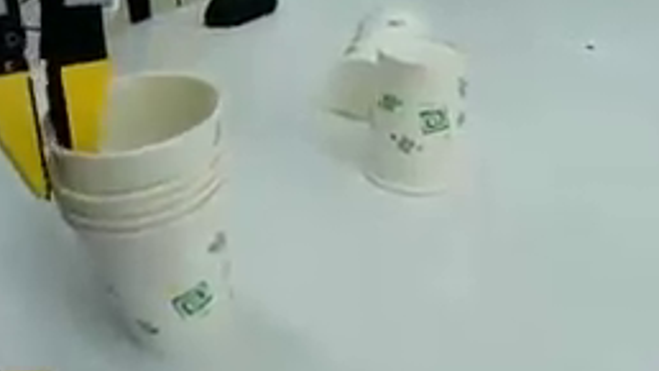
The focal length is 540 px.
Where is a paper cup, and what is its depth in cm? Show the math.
Location: (417, 111)
Endpoints: (370, 109), (466, 122)
Size in pixels = √((466 − 370)² + (122 − 109)²) = 97 px
Actual size ≈ 6.2 cm
Distance = focal length × actual size / size in pixels = 540 × 6.2 / 97 = 34.5 cm
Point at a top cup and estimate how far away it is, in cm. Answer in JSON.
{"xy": [162, 121], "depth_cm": 22.9}
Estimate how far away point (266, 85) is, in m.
0.496
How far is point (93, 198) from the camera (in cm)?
17.8
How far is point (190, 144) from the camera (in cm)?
18.5
